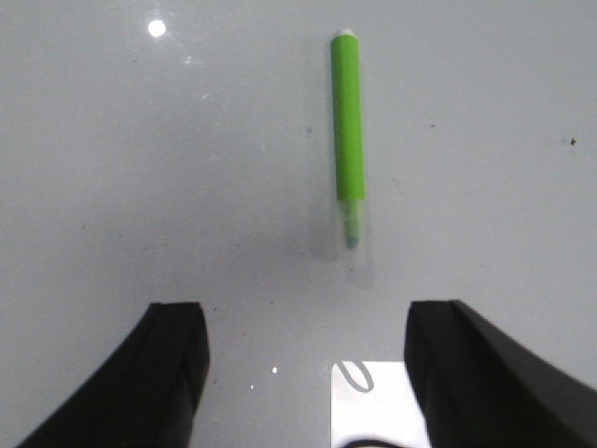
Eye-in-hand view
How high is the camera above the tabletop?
26.0 cm
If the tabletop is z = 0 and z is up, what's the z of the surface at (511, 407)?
18.0 cm
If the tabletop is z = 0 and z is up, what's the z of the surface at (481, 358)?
16.8 cm
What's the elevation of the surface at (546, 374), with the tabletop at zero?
17.8 cm
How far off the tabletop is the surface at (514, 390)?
18.0 cm
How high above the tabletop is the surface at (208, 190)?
0.0 cm
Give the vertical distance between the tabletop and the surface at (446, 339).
16.1 cm
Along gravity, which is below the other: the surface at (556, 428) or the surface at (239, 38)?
the surface at (239, 38)
